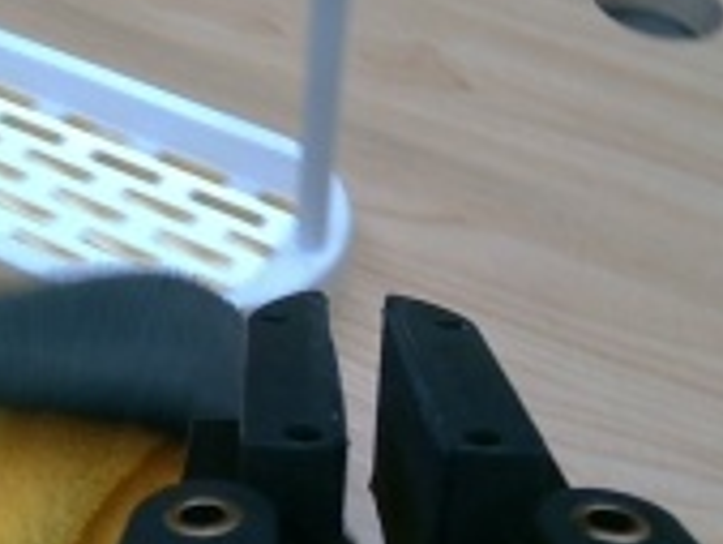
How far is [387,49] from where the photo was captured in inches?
12.72

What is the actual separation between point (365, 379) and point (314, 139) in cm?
6.1

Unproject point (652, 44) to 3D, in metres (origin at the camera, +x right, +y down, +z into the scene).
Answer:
(0.101, -0.079, 0.342)

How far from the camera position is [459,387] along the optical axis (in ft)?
0.287

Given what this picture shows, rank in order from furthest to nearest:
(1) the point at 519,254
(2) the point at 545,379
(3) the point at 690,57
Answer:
1. (3) the point at 690,57
2. (1) the point at 519,254
3. (2) the point at 545,379

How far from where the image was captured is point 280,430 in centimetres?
7.9

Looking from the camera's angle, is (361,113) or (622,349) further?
(361,113)

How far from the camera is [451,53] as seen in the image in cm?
32.6

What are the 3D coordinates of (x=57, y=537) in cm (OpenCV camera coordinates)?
(-5.9, 5.1, 17.2)

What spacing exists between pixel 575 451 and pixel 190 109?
134mm

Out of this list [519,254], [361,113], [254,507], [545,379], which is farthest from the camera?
[361,113]

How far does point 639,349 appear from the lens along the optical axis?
0.243 meters

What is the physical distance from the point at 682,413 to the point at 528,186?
3.30 inches

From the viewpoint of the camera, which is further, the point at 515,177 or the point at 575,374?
the point at 515,177

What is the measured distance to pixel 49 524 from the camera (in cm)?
17.3

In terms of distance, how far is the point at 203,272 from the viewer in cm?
22.8

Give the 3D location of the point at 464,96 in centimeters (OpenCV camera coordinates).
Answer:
(3.2, -5.6, 31.0)

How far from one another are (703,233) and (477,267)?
0.070 m

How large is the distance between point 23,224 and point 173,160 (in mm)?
45

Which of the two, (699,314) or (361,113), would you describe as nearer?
(699,314)

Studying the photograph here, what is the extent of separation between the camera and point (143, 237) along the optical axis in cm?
23.3

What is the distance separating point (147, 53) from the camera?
0.308 metres

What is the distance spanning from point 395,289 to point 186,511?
0.588 ft
